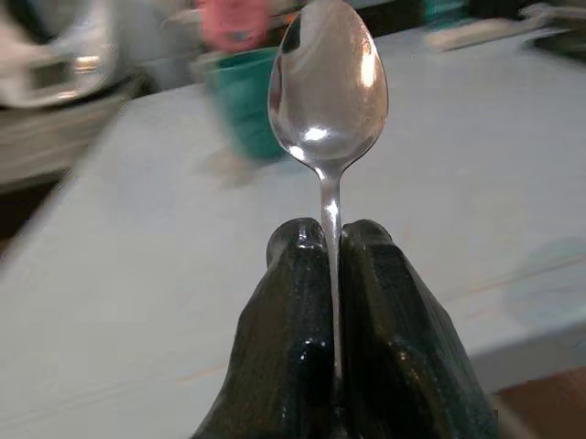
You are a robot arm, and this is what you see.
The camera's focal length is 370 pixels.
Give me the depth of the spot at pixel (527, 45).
54.1 cm or so.
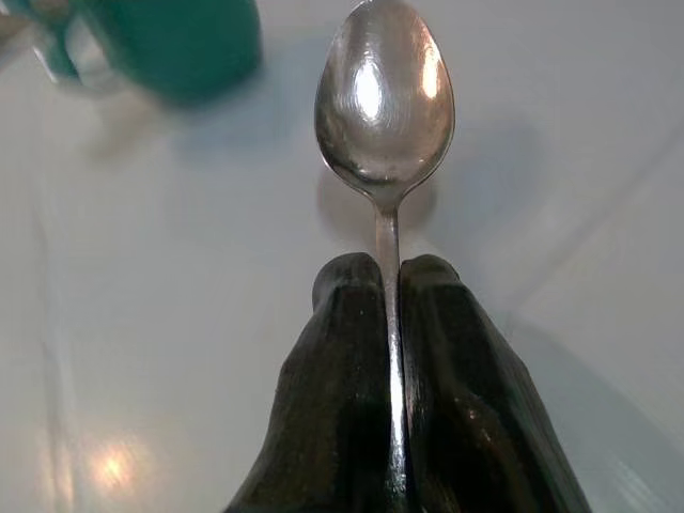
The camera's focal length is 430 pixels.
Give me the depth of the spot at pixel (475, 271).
11.6 cm or so.
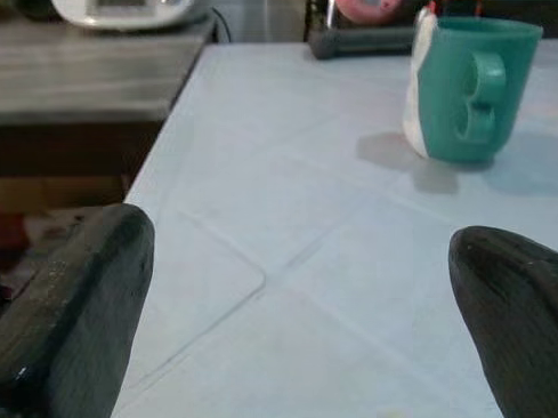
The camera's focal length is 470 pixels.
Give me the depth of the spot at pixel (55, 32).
83.6 cm or so.
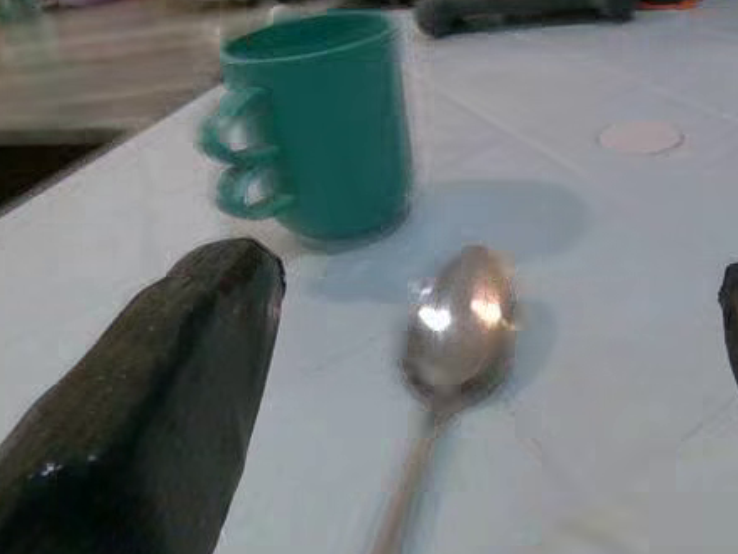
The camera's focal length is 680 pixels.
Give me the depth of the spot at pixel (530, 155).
37.0 cm or so.
